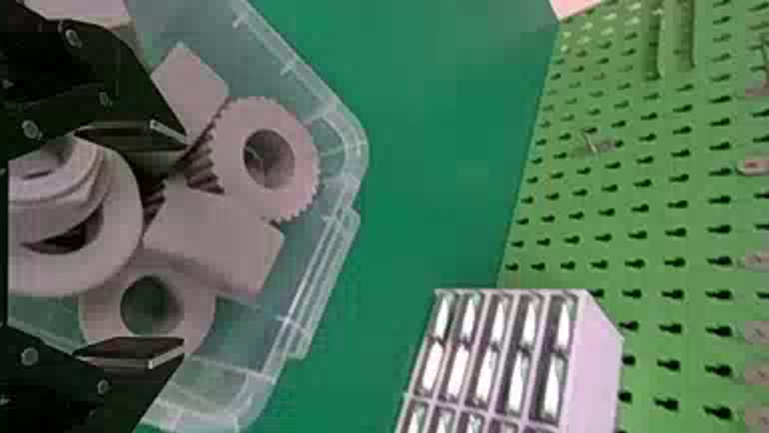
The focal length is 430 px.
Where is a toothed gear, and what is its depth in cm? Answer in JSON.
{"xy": [263, 155], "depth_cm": 40.2}
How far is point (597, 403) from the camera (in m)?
0.515
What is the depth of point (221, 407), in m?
0.299
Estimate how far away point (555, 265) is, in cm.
73.2
